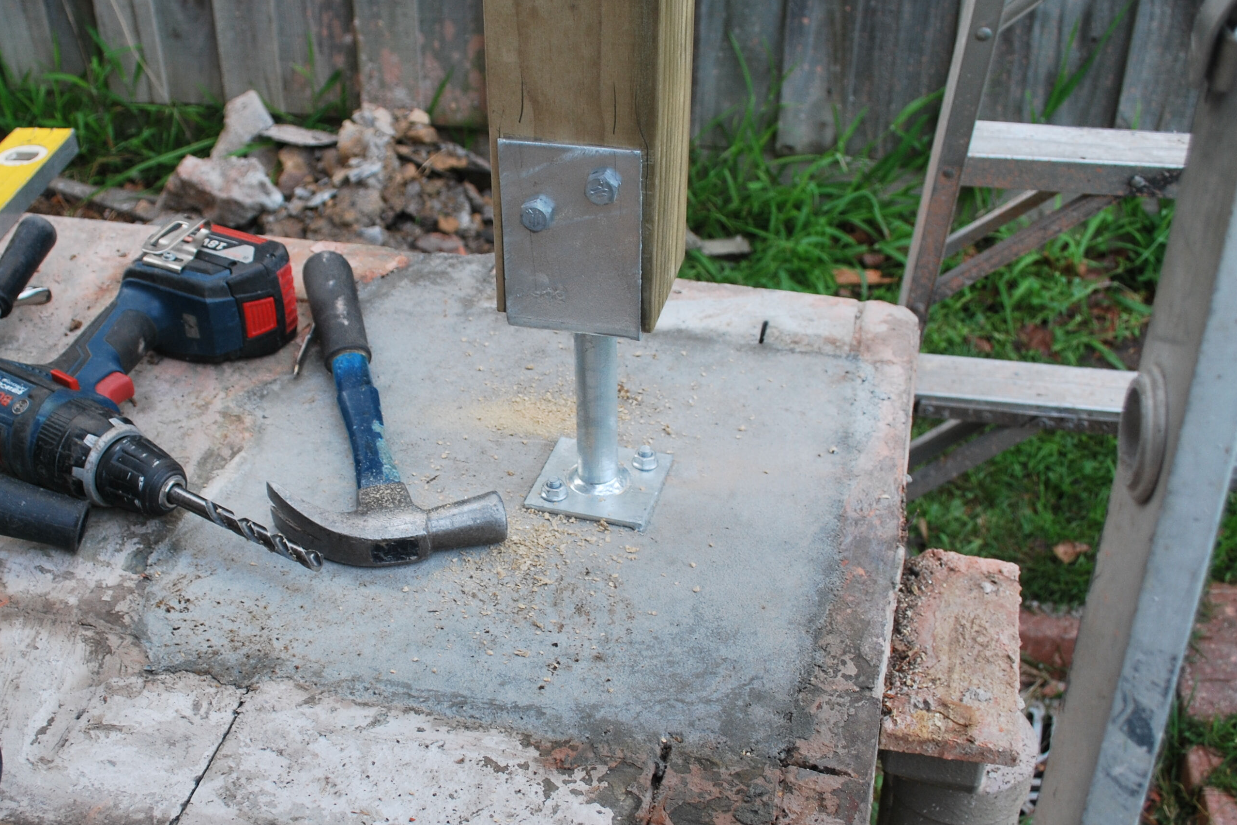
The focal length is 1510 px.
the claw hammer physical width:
14.4 cm
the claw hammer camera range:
99.8 cm
